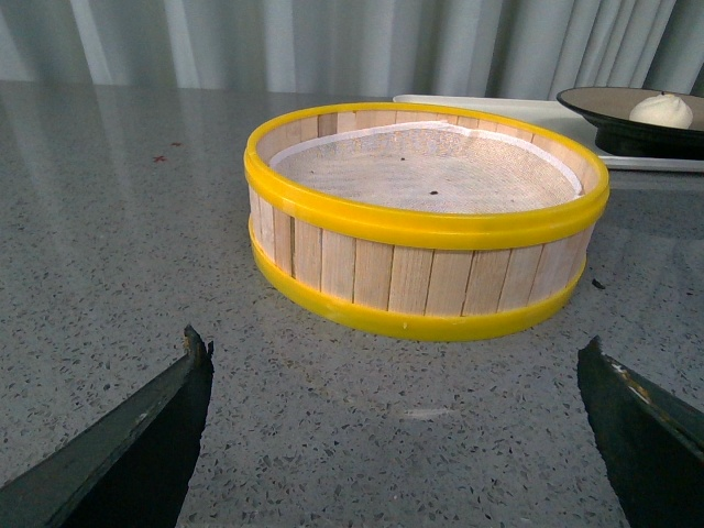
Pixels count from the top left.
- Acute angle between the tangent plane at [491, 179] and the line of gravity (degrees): 84°
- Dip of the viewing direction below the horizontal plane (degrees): 32°
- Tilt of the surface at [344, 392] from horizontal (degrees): 0°
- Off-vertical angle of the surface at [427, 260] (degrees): 2°
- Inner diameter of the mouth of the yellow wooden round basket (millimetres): 215 millimeters
